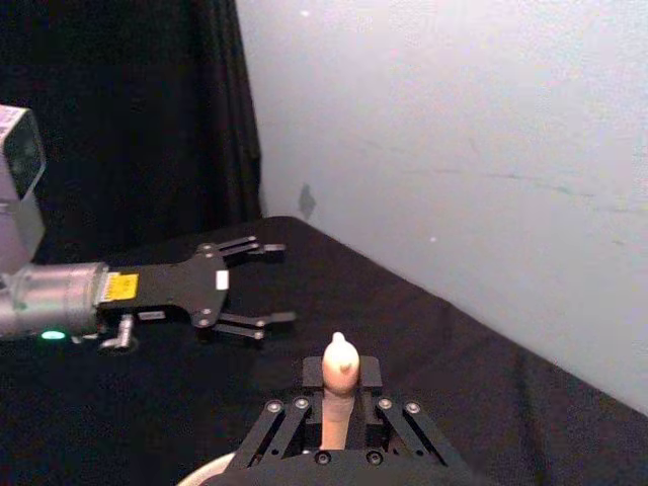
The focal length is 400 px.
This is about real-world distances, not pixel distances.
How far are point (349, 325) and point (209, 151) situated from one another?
0.63 metres

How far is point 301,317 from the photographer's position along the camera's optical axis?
503 millimetres

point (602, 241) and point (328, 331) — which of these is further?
point (328, 331)

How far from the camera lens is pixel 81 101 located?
0.78 meters

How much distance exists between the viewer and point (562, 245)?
36.9cm

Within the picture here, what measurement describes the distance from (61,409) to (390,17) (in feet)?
1.80

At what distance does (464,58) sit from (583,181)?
0.17m

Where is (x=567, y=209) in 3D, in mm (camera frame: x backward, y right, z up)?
(-357, 221, 31)

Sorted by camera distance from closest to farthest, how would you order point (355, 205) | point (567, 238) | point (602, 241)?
point (602, 241) → point (567, 238) → point (355, 205)

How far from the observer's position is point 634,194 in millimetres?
310

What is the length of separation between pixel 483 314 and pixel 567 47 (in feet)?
0.95

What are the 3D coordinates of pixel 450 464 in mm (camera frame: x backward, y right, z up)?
(-111, 36, -62)

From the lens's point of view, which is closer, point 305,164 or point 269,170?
point 305,164

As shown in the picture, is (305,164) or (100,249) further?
(100,249)

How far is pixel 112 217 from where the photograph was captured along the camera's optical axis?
0.89m

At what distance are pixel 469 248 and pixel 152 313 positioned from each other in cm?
34.6

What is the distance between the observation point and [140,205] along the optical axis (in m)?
0.91

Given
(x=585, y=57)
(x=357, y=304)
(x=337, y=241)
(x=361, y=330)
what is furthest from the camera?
(x=337, y=241)

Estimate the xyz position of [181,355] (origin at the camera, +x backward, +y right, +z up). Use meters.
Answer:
(-0.444, -0.157, -0.126)

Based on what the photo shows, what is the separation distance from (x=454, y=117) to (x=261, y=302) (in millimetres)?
333

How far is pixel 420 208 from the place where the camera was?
519 mm

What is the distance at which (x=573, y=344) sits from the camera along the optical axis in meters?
0.39

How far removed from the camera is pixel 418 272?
55.5 cm
